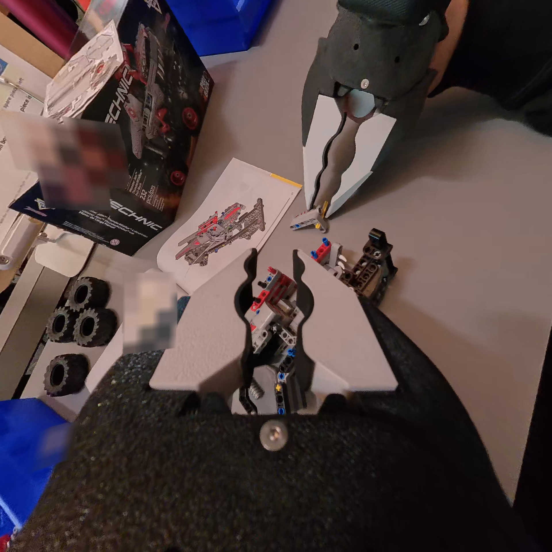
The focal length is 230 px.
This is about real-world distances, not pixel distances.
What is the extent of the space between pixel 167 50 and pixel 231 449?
44.6 centimetres

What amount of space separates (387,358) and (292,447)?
0.04 metres

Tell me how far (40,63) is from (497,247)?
0.55 meters

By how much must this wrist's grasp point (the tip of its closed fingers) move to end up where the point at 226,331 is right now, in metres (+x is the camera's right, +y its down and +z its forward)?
(-0.017, 0.034, -0.073)

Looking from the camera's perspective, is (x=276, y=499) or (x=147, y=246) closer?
(x=276, y=499)

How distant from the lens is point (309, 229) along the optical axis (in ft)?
0.88

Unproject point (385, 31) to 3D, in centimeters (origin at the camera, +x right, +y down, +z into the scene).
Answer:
(7.4, -16.5, 15.6)

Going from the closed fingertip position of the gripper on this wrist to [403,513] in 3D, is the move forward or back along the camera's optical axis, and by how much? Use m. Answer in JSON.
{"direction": "back", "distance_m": 0.113}

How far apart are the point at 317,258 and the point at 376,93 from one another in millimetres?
135

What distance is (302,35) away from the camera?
351mm

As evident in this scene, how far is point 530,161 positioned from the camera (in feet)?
0.68

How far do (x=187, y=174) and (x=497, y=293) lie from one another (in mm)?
406

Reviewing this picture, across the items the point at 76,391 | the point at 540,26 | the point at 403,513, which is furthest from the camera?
the point at 76,391

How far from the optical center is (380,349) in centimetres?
7.4

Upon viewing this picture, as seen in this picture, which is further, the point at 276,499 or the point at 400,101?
the point at 400,101

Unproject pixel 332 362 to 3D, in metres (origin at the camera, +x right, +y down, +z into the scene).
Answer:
(0.017, 0.026, 0.070)

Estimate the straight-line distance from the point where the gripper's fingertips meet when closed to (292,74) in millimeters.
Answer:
337

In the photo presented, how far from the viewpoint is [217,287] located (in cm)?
10.1

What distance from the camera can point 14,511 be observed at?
18.6cm

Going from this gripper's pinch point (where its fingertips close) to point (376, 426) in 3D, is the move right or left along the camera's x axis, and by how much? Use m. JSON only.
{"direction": "right", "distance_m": 0.023}

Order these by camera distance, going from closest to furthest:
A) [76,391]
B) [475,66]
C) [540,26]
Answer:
1. [540,26]
2. [475,66]
3. [76,391]

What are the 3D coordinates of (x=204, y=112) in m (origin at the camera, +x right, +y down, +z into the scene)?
(-0.118, -0.271, 0.384)

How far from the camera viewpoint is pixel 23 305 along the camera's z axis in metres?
0.43

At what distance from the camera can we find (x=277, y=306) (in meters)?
0.24

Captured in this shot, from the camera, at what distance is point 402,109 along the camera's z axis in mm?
177

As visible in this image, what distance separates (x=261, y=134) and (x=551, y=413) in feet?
1.33

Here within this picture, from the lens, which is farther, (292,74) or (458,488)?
(292,74)
